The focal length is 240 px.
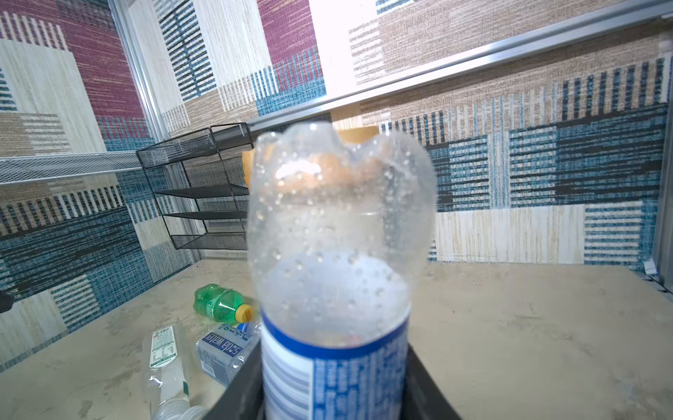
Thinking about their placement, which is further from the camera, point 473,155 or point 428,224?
point 473,155

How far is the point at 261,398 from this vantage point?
0.206ft

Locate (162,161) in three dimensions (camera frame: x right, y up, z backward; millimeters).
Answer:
(-488, 123, -680)

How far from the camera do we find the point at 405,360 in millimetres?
66

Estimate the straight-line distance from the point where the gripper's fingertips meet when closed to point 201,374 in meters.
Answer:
0.40

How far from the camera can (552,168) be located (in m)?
0.44

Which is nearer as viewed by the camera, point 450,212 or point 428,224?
point 428,224

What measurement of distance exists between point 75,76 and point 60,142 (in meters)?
0.18

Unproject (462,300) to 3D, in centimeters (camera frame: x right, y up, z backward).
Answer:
(22.6, -15.1, -41.0)

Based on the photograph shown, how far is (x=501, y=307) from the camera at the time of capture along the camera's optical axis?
0.38 metres

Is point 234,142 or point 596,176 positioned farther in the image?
point 234,142

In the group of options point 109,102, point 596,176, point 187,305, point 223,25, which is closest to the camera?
point 596,176

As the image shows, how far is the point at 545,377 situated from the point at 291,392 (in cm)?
35.8

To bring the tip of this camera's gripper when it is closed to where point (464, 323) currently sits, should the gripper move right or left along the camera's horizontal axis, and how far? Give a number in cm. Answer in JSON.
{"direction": "right", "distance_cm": 20.3}

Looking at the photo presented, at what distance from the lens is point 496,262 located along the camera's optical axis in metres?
0.51

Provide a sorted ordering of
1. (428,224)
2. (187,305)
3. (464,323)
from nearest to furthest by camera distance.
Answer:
1. (428,224)
2. (464,323)
3. (187,305)

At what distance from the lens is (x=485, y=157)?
47.5 cm

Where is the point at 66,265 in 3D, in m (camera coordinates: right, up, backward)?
(-0.692, -0.141, -0.614)

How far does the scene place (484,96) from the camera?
449mm

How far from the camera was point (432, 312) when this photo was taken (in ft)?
1.30

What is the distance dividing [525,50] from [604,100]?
0.15 m

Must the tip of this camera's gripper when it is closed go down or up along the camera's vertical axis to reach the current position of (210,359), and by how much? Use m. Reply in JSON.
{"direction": "down", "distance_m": 0.151}

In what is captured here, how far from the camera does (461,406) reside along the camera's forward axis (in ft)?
0.84

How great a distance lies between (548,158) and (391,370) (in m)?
0.55

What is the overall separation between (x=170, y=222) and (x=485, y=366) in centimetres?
87.6

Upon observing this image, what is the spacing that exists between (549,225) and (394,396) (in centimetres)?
56.4

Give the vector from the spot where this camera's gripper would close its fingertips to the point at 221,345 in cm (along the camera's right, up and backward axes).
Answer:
(-15.7, -13.5, -24.3)
